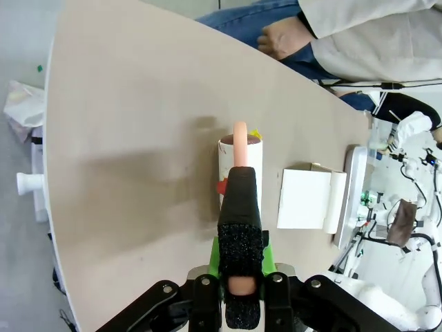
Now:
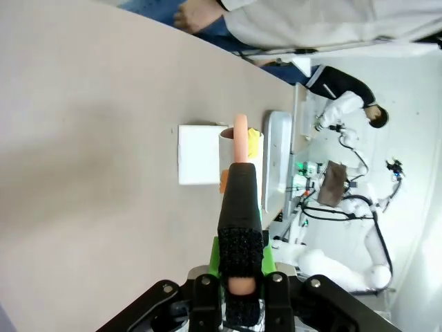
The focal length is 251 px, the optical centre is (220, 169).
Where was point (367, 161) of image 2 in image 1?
[426, 193]
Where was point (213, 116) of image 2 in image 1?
[310, 157]
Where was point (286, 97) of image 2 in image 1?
[363, 130]
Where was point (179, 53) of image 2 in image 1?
[288, 93]
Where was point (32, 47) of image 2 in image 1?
[151, 81]
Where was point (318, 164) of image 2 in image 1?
[379, 194]
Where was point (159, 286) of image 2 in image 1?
on the gripper
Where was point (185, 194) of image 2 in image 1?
[279, 236]
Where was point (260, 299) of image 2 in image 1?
on the gripper
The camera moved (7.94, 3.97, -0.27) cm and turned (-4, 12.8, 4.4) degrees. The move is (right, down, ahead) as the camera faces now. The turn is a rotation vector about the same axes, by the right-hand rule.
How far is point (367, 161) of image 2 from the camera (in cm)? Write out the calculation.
Match in image 1: (426, 193)
Lens distortion: too large to triangulate
Estimated depth: about 332.2 cm
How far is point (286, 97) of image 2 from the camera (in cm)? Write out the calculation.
Match in image 1: (363, 130)
Lens distortion: too large to triangulate
Estimated depth: about 102.1 cm
